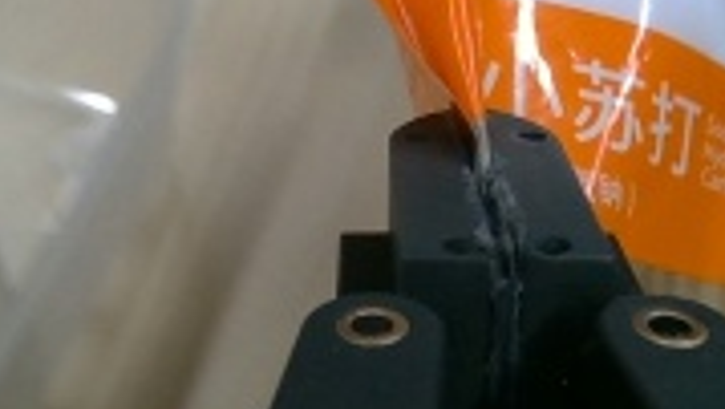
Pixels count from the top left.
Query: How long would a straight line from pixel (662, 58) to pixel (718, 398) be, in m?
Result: approx. 0.08 m
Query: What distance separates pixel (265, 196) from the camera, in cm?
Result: approx. 23 cm
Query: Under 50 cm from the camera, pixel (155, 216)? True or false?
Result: true
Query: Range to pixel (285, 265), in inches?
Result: approx. 9 in
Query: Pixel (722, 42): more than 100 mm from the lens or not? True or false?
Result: true
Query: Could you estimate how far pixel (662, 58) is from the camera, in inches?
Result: approx. 5 in
